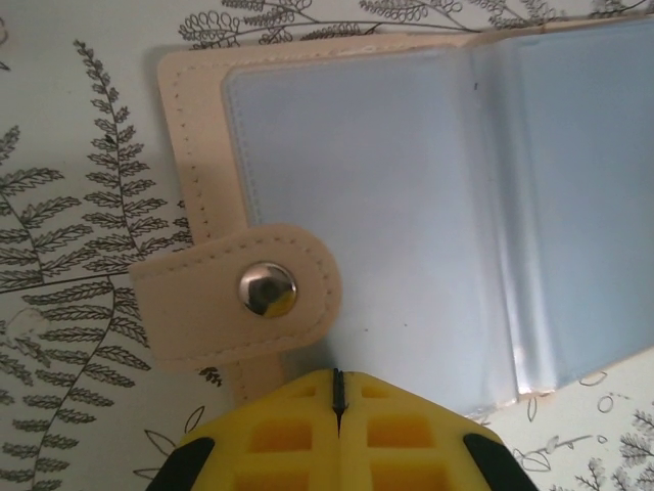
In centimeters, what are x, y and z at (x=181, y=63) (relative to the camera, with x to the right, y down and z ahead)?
(-3.3, -4.0, 8.6)

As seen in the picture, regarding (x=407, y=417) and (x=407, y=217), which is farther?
(x=407, y=217)

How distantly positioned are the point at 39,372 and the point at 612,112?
170 millimetres

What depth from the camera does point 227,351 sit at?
69 mm

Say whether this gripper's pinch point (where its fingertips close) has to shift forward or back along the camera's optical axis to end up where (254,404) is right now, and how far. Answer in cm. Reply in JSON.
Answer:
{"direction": "back", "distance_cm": 1.9}

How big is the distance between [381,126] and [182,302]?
65 millimetres

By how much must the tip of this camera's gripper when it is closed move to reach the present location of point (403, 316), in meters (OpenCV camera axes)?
(0.016, -0.017, 0.006)

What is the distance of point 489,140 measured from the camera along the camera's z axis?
0.366 ft

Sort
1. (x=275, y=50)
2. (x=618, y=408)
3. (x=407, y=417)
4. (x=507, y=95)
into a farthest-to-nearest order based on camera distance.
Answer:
(x=618, y=408) > (x=507, y=95) > (x=275, y=50) > (x=407, y=417)

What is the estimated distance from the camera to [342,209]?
9.9cm

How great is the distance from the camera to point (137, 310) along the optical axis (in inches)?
3.41

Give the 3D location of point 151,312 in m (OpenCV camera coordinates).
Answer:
(-0.032, 0.012, 0.071)

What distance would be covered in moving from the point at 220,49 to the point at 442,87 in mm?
58

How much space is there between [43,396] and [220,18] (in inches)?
3.52

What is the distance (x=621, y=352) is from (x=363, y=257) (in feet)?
0.32

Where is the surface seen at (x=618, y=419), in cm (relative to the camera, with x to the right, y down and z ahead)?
(9.8, 5.9, 13.3)

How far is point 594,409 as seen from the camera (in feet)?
0.42

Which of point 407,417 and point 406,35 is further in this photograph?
point 406,35

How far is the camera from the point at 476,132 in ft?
0.36

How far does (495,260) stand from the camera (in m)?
0.11

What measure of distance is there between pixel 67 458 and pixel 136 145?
6.8cm

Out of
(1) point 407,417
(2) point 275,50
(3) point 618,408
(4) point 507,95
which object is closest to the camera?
(1) point 407,417

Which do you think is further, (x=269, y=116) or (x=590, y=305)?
(x=590, y=305)

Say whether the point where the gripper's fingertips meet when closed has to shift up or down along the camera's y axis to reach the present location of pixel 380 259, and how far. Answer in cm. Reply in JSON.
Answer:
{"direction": "up", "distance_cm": 3.1}

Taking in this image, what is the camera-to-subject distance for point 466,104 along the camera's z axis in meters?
0.11

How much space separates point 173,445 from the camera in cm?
9.0

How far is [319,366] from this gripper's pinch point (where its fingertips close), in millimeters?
7
